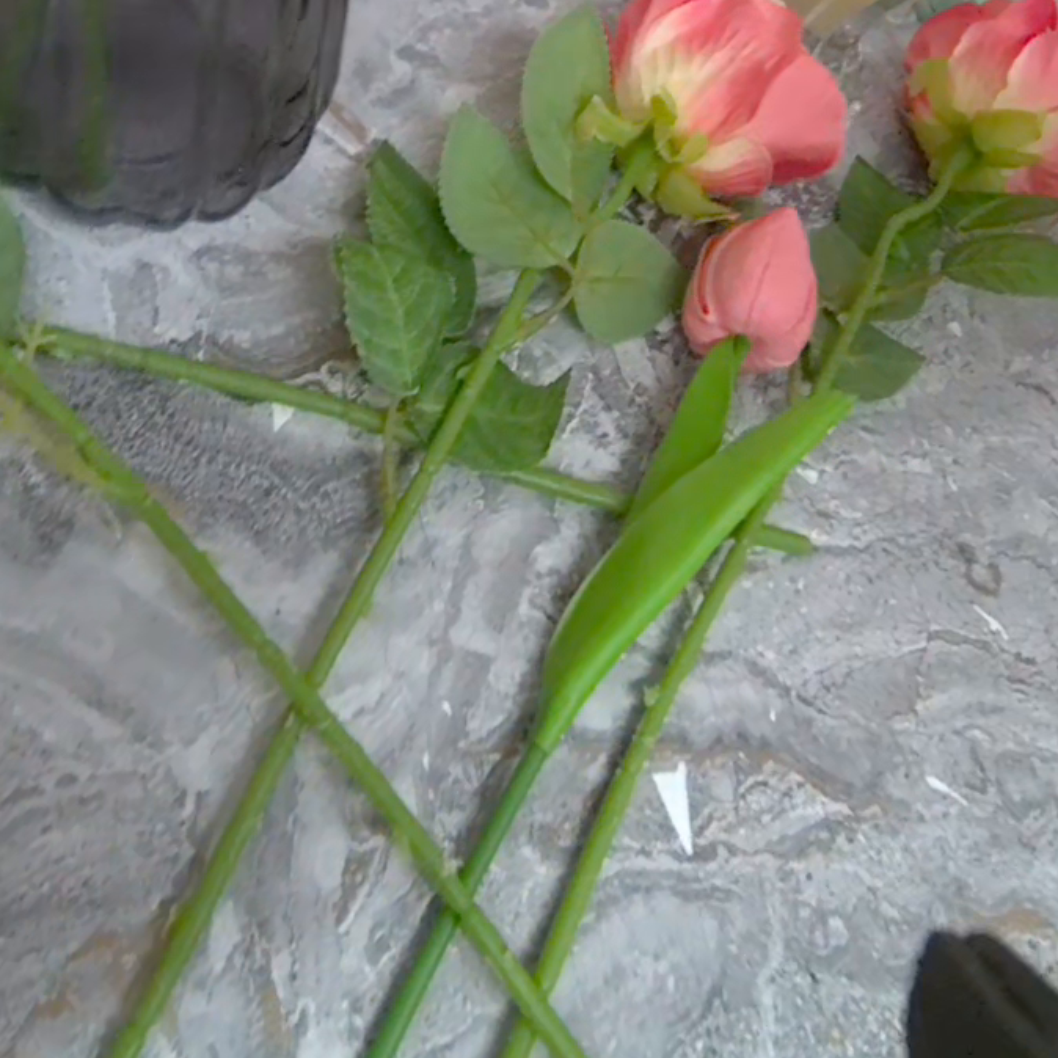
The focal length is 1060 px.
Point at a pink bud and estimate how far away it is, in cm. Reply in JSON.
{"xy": [758, 269], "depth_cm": 28.9}
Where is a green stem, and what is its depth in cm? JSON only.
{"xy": [539, 746], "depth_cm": 23.9}
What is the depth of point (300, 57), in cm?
24.1
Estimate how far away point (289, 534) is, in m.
0.249
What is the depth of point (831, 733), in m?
0.277
